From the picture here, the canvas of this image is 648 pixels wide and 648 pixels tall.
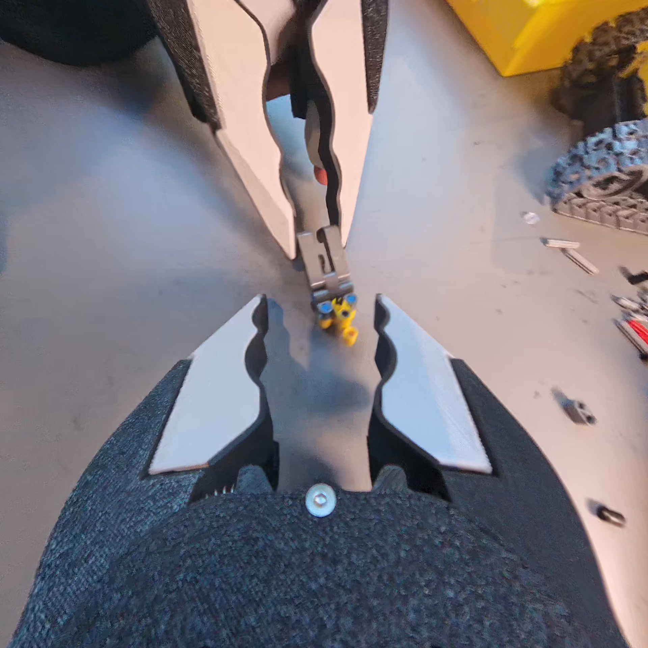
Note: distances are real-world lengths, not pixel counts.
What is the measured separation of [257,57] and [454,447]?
0.15 meters

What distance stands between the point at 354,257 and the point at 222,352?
0.12 m

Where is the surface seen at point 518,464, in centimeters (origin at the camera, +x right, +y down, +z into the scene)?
(4.4, 3.2, 6.2)

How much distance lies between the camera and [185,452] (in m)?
0.06

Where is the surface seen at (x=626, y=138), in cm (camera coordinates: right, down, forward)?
(19.0, -11.6, 17.0)

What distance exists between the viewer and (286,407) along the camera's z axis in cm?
14.9

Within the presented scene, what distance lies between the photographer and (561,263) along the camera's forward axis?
0.19m

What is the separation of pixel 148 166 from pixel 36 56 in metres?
0.13

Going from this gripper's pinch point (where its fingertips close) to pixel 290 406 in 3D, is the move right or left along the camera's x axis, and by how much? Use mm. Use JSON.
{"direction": "left", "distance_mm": 18}

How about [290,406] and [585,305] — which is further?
[585,305]

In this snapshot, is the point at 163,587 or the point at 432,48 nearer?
the point at 163,587

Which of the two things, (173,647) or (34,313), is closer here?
(173,647)

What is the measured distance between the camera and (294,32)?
12.7 cm

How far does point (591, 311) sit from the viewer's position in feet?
0.61

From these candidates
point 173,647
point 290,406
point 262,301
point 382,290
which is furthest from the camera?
point 382,290

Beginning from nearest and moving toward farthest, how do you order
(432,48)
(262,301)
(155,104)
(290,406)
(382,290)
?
(262,301) → (290,406) → (382,290) → (155,104) → (432,48)

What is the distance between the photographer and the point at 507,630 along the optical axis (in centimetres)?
3.8

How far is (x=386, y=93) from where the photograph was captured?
8.99 inches

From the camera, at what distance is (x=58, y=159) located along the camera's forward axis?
0.591 ft

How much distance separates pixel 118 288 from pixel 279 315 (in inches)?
3.75

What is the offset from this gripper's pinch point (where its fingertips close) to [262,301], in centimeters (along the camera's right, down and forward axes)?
(-2.8, 0.4, -2.7)

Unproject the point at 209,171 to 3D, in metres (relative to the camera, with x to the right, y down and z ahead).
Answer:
(-0.080, -0.106, 0.189)

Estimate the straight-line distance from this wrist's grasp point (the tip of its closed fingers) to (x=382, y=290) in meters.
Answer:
0.04

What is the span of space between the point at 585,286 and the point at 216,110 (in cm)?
24.7

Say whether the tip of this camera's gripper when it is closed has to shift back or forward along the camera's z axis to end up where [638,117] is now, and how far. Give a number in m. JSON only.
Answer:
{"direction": "forward", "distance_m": 0.033}

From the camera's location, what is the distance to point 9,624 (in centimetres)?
11.3

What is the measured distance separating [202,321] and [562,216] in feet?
0.88
